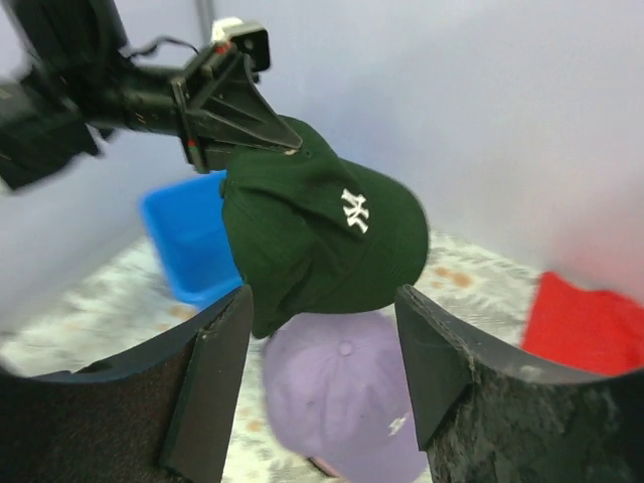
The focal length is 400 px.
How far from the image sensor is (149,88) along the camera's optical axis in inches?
11.99

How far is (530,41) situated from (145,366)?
2.268 feet

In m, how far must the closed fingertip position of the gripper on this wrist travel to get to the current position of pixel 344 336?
0.291

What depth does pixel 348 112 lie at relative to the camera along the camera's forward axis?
0.829m

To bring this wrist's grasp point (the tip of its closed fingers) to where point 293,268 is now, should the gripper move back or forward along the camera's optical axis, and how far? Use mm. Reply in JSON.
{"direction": "forward", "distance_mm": 124}

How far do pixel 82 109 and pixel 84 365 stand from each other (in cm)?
51.2

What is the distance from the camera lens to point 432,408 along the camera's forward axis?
10.2 centimetres

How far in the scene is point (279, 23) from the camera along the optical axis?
2.578ft

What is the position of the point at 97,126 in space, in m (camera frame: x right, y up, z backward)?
(-0.196, 0.103, -0.335)

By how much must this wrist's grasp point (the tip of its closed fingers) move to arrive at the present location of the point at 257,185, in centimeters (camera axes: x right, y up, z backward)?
(-4.4, 5.8, -10.9)

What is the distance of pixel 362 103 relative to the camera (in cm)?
79.9

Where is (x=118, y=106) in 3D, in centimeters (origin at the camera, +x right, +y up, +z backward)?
(-16.7, 11.3, -31.5)

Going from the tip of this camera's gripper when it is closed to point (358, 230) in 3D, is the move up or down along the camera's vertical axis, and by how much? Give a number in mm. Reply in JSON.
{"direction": "up", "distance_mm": 31}

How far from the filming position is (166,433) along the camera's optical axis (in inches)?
2.90

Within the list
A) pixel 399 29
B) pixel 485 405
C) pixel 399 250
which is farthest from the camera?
pixel 399 29

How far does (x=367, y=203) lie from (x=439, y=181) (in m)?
0.535

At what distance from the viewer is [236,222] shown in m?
0.255

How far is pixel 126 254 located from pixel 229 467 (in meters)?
0.502

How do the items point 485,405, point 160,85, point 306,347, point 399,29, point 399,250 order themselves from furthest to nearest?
1. point 399,29
2. point 306,347
3. point 399,250
4. point 160,85
5. point 485,405

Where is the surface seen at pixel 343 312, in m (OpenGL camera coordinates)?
(0.016, -0.059, -0.354)

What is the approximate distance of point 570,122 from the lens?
618mm

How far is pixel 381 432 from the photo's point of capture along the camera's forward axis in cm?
42.6

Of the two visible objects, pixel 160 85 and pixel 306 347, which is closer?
pixel 160 85

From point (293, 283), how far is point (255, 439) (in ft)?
1.320

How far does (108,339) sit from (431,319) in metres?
0.730

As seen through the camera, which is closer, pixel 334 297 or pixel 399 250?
pixel 334 297

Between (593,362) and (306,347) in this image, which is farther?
(593,362)
